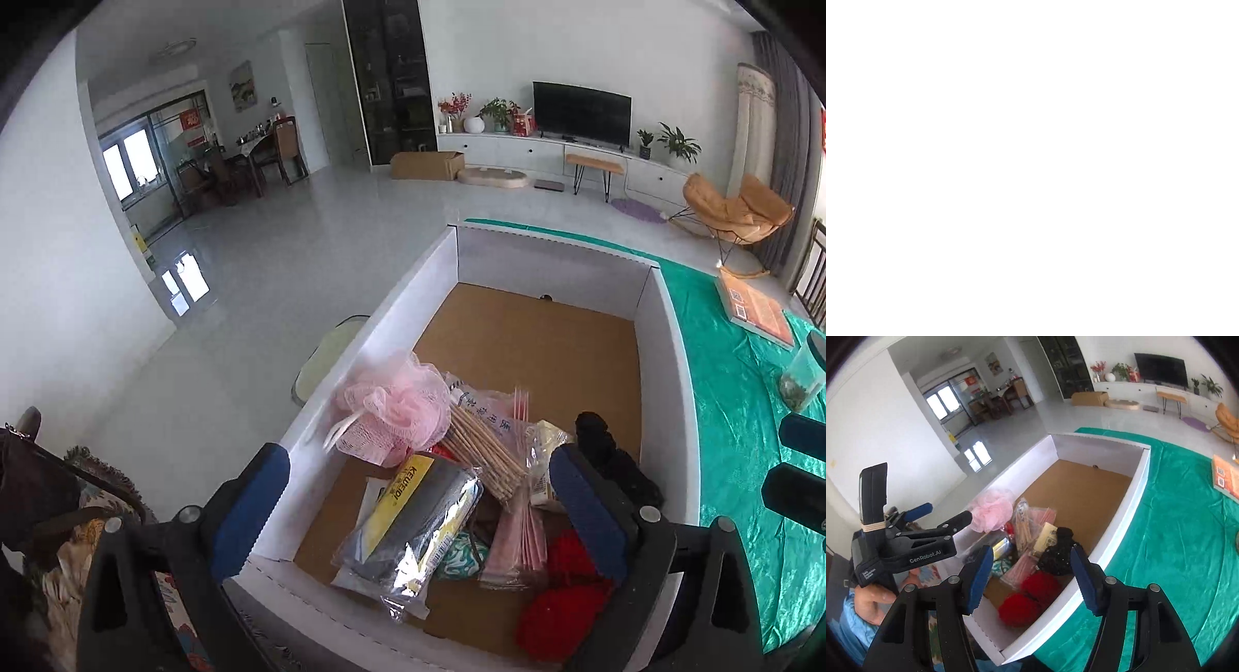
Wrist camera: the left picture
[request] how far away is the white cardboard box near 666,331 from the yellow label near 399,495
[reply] 1.0 feet
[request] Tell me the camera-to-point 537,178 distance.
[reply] 7.6 feet
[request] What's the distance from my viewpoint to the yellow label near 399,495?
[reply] 0.6 feet
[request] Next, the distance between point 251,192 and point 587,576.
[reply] 14.4 feet
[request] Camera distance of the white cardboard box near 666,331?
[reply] 0.9 feet
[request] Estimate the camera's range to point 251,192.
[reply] 10.6 feet
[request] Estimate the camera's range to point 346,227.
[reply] 6.7 feet
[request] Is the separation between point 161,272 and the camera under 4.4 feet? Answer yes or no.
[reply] no
